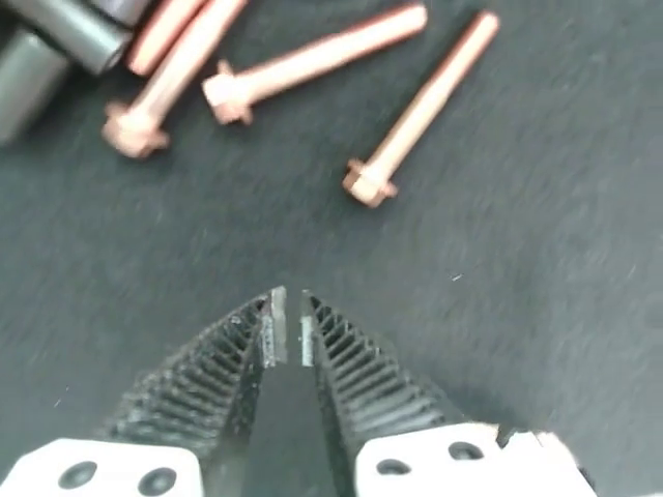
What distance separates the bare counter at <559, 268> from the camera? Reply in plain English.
From the lens, the bare counter at <559, 268> is about 0.183 m away.
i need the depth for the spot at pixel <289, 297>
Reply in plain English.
The depth of the spot at pixel <289, 297> is 0.183 m.
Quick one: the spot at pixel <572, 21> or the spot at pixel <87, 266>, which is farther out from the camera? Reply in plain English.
Comparing the spot at pixel <87, 266> with the spot at pixel <572, 21>, the object at greater depth is the spot at pixel <87, 266>.
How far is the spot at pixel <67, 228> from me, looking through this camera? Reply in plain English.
By my estimate, the spot at pixel <67, 228> is 0.166 m from the camera.
